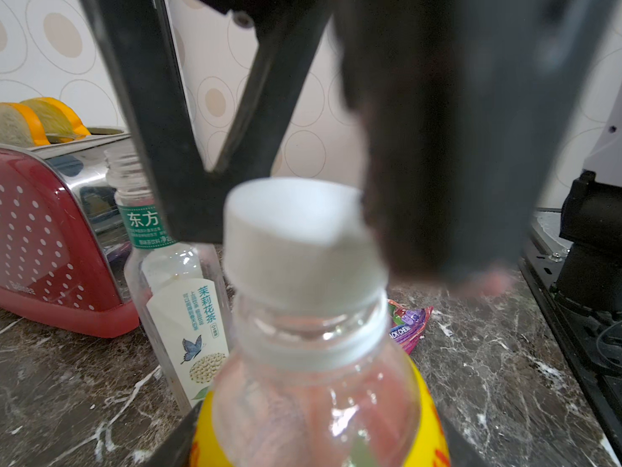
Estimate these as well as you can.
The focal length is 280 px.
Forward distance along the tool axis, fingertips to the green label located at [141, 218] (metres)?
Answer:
0.101m
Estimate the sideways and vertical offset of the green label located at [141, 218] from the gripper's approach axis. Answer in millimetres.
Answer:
left: 106mm, up: 27mm
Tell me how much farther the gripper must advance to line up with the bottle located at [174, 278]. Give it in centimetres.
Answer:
9.7cm
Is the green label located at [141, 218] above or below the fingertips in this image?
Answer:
above
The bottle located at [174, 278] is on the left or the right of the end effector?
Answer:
left
